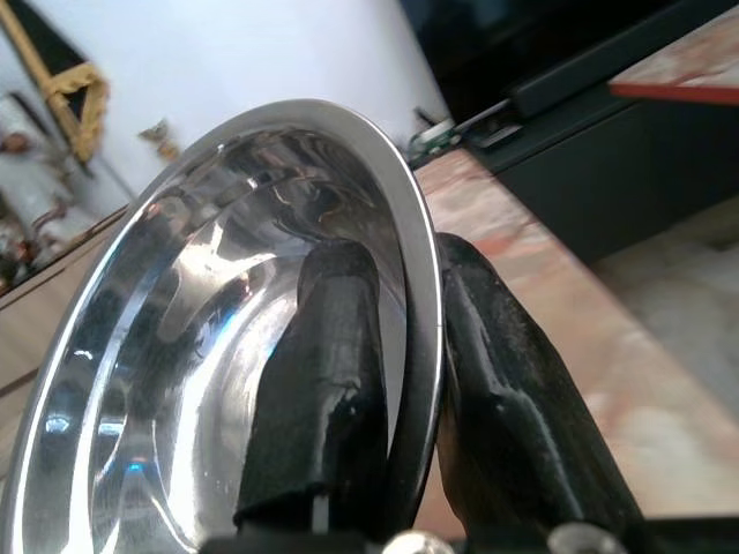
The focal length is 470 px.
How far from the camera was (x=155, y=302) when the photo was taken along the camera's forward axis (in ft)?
0.583

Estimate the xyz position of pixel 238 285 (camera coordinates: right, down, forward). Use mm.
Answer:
(-49, 5, 173)

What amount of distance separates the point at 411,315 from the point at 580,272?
12.60 inches

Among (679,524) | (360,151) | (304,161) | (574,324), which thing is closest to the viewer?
(679,524)

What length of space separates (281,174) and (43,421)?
0.114 m

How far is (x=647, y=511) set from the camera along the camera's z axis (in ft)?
0.612

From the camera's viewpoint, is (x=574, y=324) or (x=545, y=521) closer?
(x=545, y=521)

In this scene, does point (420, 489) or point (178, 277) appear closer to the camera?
point (420, 489)

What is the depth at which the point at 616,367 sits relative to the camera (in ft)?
0.844

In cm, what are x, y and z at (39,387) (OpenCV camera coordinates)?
(-11.2, 3.9, 15.9)

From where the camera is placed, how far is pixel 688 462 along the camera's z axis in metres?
0.195

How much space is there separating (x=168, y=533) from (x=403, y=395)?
0.118 meters

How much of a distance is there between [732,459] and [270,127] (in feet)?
0.714

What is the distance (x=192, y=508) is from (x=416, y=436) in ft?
0.387

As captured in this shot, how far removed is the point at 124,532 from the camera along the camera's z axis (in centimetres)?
14.2

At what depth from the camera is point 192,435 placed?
16.4 centimetres

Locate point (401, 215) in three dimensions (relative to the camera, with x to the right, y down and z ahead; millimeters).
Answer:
(6, -10, 83)

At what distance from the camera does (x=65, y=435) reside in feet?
0.513

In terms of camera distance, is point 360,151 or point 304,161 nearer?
point 360,151

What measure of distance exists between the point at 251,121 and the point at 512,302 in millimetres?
109

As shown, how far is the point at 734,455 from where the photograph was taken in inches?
7.44

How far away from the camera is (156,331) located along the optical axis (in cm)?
17.7

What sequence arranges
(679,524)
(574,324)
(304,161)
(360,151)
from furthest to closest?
(574,324), (304,161), (360,151), (679,524)
